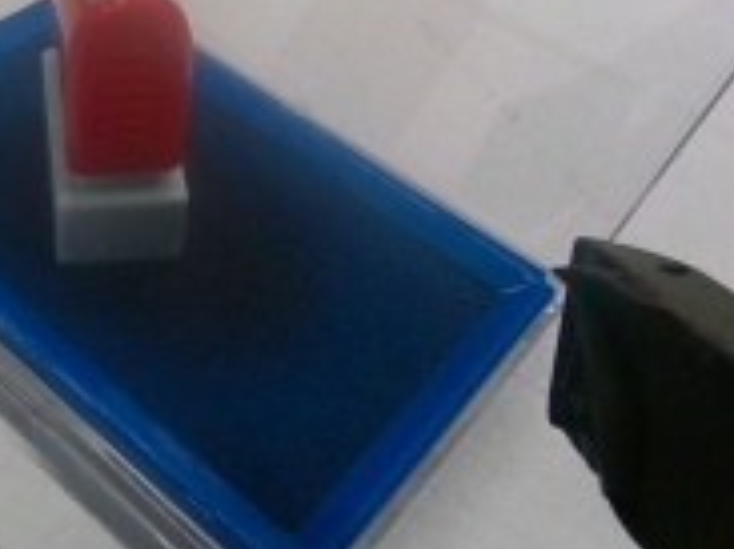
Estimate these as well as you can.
Q1. Say which is more distant from the camera: the spot at 483,470 or the red stamp seen at 122,34.
A1. spot at 483,470

Q2. How far into the scene is the spot at 523,78, counting from the camera? Answer in meters. Leave out the unit.
A2. 0.199

Q3. Estimate how far from the lens the spot at 367,538 is. Answer in meters. Leave out the unit.
A3. 0.141

Q4. What's the depth to the spot at 10,542? Answer in meters. Leave out the unit.
A4. 0.136

